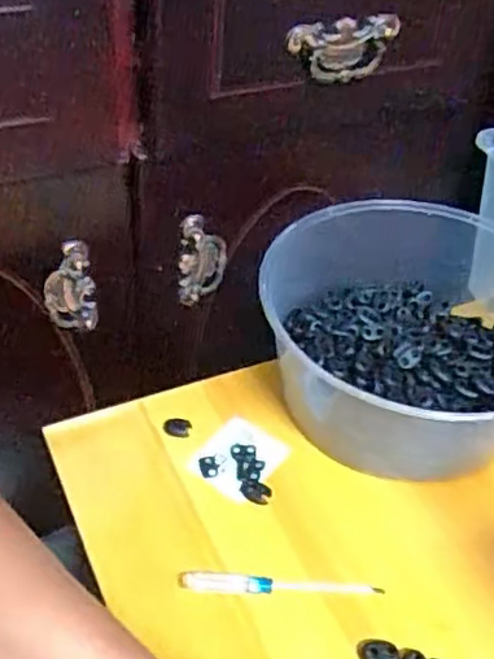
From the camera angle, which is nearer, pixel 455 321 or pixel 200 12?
pixel 200 12

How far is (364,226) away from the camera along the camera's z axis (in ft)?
1.979

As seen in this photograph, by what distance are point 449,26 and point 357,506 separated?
37.1 centimetres

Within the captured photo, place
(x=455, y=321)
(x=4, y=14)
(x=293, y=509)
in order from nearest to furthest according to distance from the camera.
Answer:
(x=4, y=14) → (x=293, y=509) → (x=455, y=321)

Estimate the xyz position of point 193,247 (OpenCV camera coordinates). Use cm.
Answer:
(-4.4, -6.8, 62.1)

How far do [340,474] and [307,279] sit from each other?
16.3cm

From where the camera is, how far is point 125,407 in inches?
21.51

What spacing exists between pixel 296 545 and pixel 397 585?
2.63 inches

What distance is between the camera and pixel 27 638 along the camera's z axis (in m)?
0.309

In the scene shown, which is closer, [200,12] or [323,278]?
[200,12]

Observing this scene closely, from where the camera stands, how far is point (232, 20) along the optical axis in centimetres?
52.2

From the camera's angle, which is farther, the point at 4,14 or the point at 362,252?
the point at 362,252

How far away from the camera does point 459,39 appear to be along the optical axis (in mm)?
593

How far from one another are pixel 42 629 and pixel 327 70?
427mm

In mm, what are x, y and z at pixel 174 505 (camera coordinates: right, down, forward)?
(-48, 117, 493)

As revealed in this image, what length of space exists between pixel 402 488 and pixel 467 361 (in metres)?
0.115

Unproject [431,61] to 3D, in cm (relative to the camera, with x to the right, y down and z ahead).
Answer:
(14.7, -21.3, 59.8)

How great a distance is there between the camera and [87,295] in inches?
23.93

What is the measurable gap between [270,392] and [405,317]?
0.416 ft

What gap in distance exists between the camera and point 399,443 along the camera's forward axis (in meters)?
0.512

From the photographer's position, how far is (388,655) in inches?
16.68

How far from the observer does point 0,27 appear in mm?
448

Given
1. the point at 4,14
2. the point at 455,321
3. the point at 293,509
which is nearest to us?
the point at 4,14
